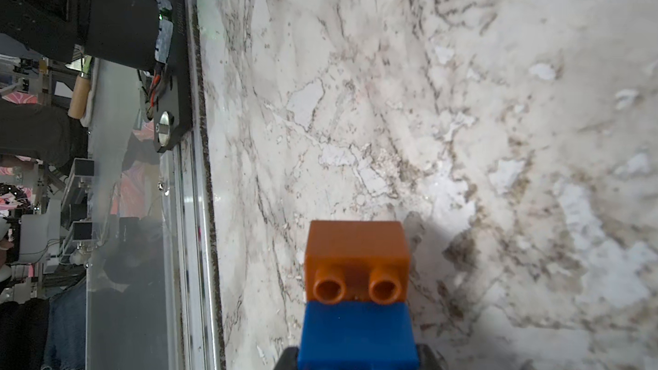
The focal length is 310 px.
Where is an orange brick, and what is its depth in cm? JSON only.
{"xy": [357, 262], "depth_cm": 9.1}
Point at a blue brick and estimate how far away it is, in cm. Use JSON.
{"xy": [357, 358], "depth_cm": 7.9}
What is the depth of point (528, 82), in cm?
9.2
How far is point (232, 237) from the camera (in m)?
0.216
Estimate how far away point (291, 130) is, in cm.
17.4
